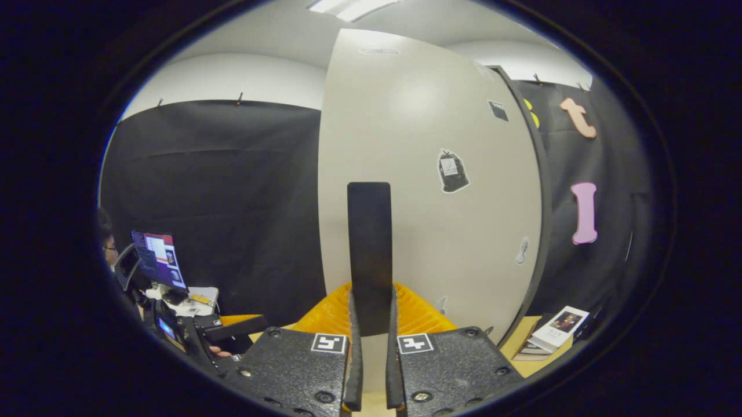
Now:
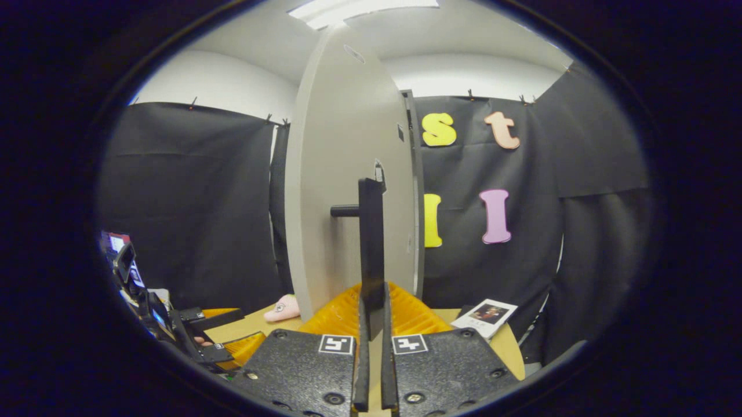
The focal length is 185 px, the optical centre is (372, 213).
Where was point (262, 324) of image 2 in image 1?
hidden
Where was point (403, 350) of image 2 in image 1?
on the gripper
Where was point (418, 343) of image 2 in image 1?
on the gripper
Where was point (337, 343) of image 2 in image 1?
on the gripper
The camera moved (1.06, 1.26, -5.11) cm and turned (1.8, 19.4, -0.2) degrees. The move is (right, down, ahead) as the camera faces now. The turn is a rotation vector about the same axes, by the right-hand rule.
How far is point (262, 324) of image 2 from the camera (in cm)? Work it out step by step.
In image 1: hidden, so can't triangulate
Depth ≈ 49.3 cm
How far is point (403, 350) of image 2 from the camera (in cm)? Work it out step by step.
In image 1: it moves with the camera, so can't triangulate
Depth ≈ 5.4 cm
